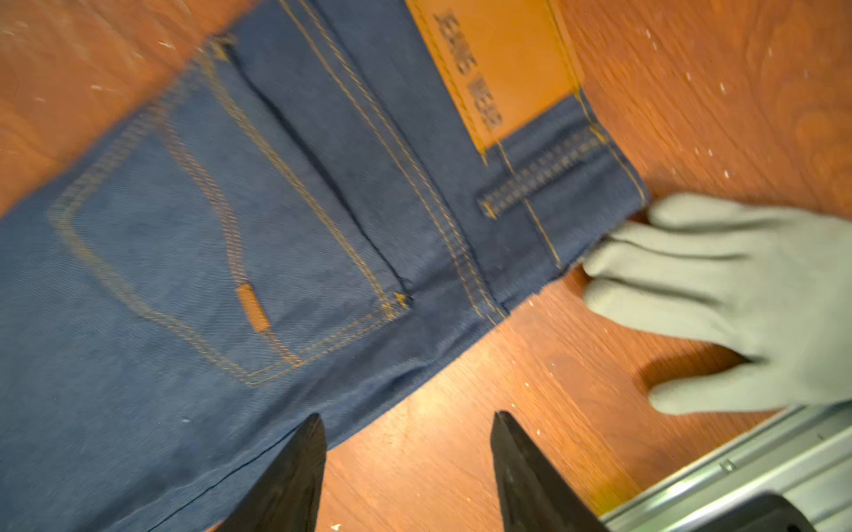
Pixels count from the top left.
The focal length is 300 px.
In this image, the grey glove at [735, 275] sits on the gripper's right.
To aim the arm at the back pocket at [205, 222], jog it 12 cm to the left and 2 cm up.
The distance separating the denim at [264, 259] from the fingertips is 13 cm.
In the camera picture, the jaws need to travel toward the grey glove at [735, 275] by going up.
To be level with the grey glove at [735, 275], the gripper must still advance 7 cm.
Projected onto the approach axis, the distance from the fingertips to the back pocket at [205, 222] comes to 11 cm.
